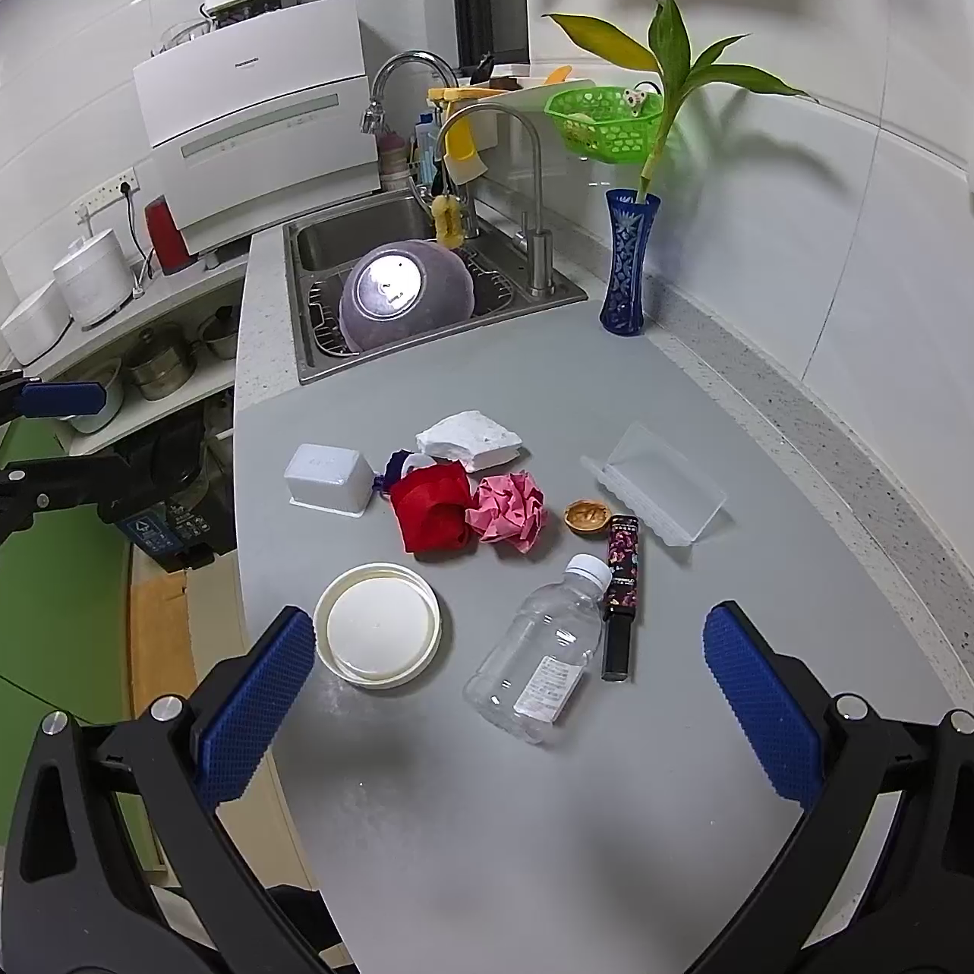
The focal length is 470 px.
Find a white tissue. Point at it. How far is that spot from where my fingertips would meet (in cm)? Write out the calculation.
Where the fingertips would meet: at (509, 607), depth ≈ 12.9 cm
White tissue: at (471, 441), depth ≈ 39.6 cm
Ahead = object depth - fingertip depth = 39.6 - 12.9 = 26.7 cm
Right of the fingertips ≈ -3.1 cm
Down from the fingertips ≈ -6.8 cm
Distance = √(ahead² + right² + down²) = √(26.7² + (-3.1)² + (-6.8)²) = 27.7 cm
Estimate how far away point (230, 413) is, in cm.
142.7
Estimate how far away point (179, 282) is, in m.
0.983
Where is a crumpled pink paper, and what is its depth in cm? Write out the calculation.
Pixel: (509, 512)
Edge pixels: (494, 543), (526, 471)
Span in the image = √((526 - 494)² + (543 - 471)²) = 79 px
Real span ≈ 5.8 cm
Depth = focal length · real span / span in the image = 470 · 5.8 / 79 = 34.5 cm
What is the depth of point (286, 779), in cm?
25.0
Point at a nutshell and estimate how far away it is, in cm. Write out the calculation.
Pixel: (587, 515)
Edge pixels: (564, 518), (610, 518)
Span in the image = 610 - 564 = 46 px
Real span ≈ 3.7 cm
Depth = focal length · real span / span in the image = 470 · 3.7 / 46 = 37.8 cm
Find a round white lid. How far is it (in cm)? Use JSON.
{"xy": [378, 635], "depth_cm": 32.1}
